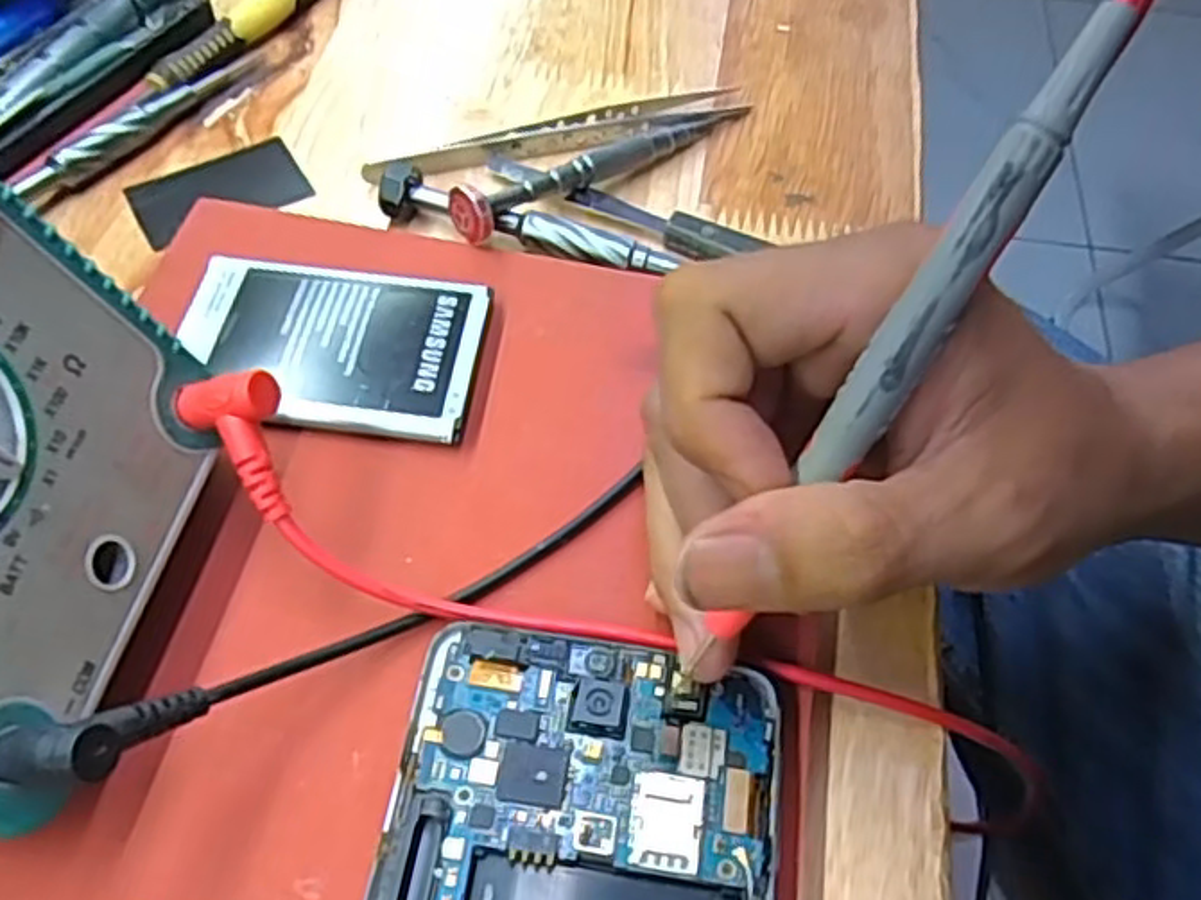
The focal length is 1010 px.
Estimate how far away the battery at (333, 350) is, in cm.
26.9
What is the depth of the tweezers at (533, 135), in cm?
33.2
